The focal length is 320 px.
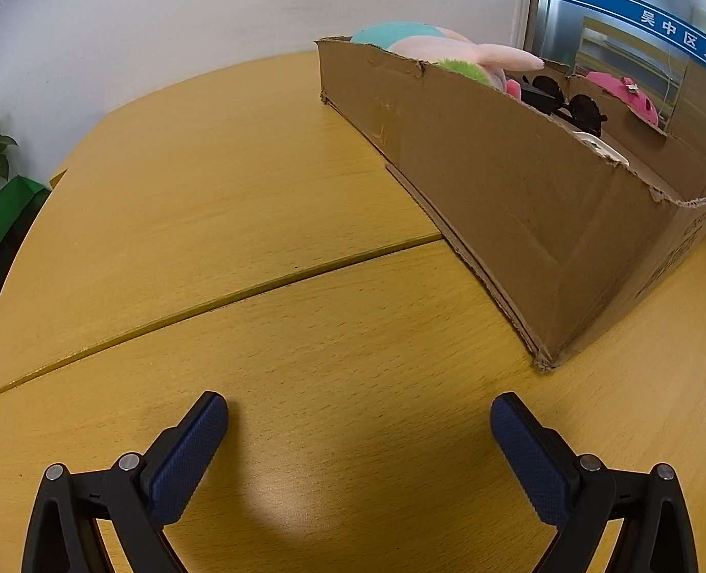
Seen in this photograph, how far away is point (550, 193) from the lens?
0.09m

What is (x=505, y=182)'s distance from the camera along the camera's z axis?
115mm

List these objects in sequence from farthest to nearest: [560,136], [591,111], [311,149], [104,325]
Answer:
[591,111]
[311,149]
[104,325]
[560,136]

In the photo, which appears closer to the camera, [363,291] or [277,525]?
[277,525]

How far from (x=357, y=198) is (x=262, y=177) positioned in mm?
77

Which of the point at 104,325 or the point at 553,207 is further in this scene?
the point at 104,325

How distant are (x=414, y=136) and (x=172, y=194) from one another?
0.19 m

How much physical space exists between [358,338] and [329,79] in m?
0.28

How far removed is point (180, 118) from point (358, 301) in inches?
15.68

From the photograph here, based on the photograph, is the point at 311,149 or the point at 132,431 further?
the point at 311,149

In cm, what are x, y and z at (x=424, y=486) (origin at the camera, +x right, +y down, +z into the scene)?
(2.6, 7.2, 9.5)

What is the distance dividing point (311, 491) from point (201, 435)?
0.04 m

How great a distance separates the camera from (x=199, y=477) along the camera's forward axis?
7.6 cm

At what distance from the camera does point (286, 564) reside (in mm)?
76

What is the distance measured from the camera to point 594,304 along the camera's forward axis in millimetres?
85

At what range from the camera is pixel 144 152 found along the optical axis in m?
0.28

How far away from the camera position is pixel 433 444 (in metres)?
0.10

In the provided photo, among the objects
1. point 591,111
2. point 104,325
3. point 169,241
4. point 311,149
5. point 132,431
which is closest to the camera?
point 132,431

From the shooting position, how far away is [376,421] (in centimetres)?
11.2

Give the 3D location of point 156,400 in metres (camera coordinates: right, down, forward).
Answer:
(-0.088, 0.050, 0.114)

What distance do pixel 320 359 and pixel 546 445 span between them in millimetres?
92

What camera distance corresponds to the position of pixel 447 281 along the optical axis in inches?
6.09

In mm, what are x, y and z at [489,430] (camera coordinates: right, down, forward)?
(54, 57, 107)
